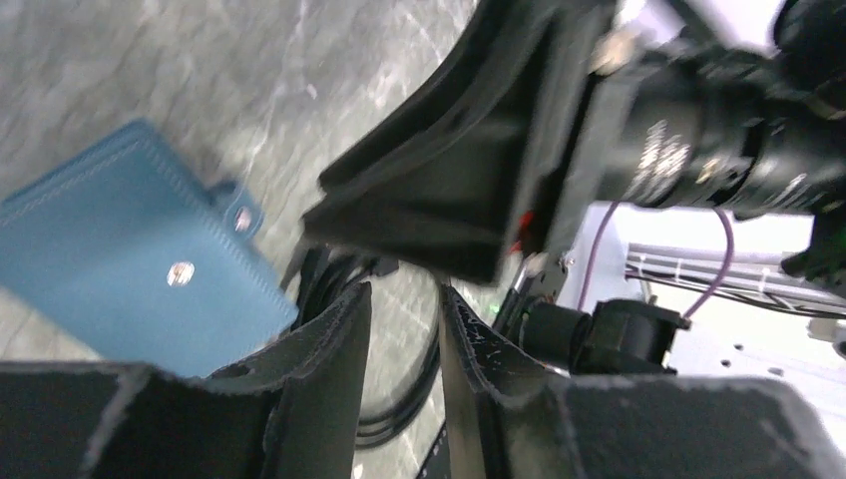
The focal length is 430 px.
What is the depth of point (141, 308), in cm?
17.5
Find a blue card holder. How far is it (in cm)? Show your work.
Position in the image: (131, 258)
Endpoints: (90, 345), (201, 184)
Apparent span = √((201 − 90)² + (345 − 184)²) = 196 px
True span ≈ 7.9 cm
Depth = focal length × true span ÷ apparent span = 430 × 7.9 ÷ 196 = 17.3 cm
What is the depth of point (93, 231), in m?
0.159
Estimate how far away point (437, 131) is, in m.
0.137
